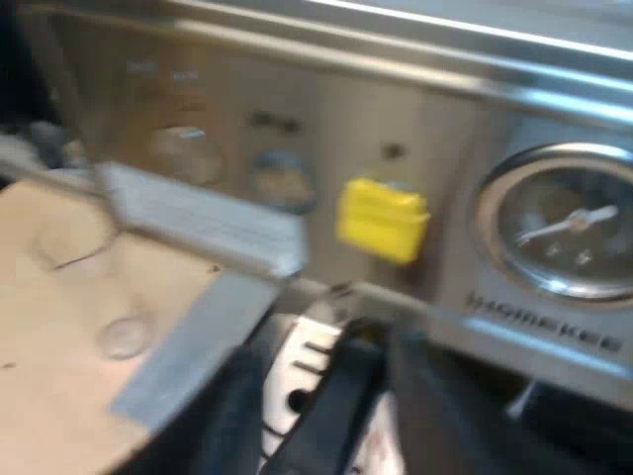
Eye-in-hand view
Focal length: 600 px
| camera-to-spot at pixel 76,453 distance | 40.8 cm. |
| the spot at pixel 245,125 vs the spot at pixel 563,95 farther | The spot at pixel 245,125. |
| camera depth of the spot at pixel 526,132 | 11.9 cm. |
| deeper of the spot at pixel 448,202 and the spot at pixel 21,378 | The spot at pixel 21,378. |
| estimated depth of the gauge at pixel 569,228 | 13.1 cm. |
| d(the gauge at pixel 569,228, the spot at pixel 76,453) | 38.0 cm. |
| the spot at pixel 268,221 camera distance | 16.5 cm. |
